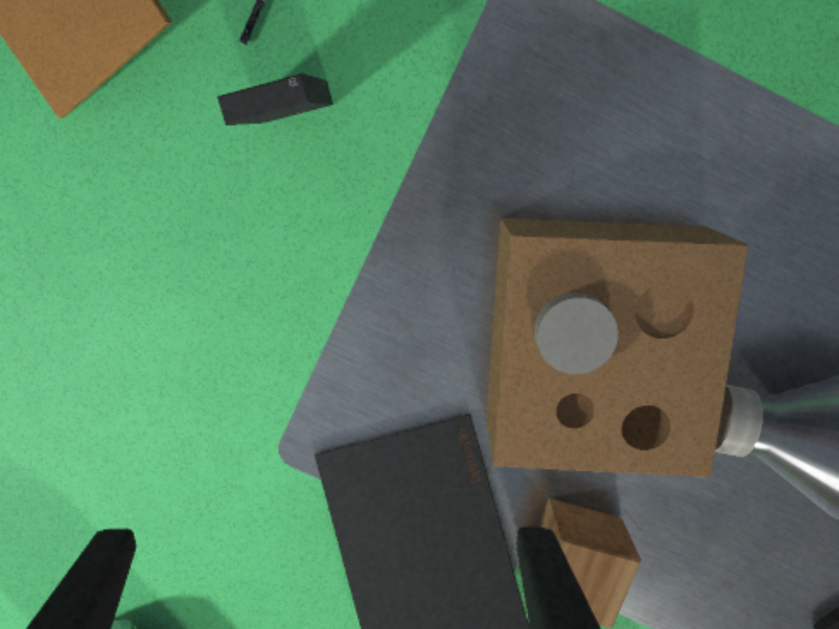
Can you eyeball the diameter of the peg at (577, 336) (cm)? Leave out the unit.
3.2
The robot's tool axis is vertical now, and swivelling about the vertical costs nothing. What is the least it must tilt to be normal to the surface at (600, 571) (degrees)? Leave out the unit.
0
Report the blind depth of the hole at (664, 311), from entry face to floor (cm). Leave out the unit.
0.3
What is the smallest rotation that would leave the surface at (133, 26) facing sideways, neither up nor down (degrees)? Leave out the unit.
71
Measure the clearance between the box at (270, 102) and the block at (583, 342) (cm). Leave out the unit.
9.1
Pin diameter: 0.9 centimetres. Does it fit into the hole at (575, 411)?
Yes
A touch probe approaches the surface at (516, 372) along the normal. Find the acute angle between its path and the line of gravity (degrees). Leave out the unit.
0
